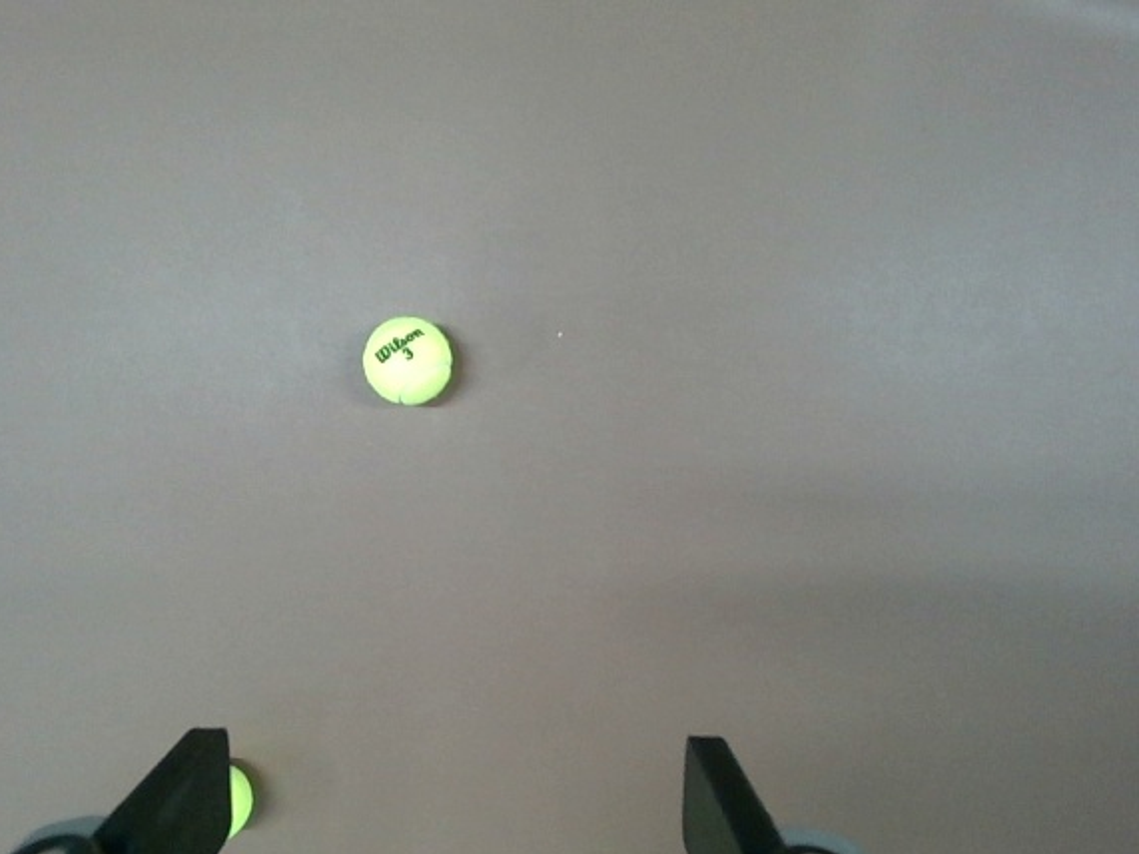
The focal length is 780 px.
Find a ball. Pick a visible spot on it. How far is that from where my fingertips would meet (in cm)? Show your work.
Where the fingertips would meet: pixel (458, 779), depth ≈ 16.4 cm
Ball: pixel (409, 350), depth ≈ 58.5 cm
Forward = object depth - fingertip depth = 58.5 - 16.4 = 42.1 cm
Right of the fingertips ≈ -6.3 cm
Down from the fingertips ≈ -16.6 cm
Straight-line distance = √(forward² + right² + down²) = √(42.1² + (-6.3)² + (-16.6)²) = 45.7 cm
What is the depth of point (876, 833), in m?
0.672
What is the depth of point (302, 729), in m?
0.692
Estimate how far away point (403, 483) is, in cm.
65.9
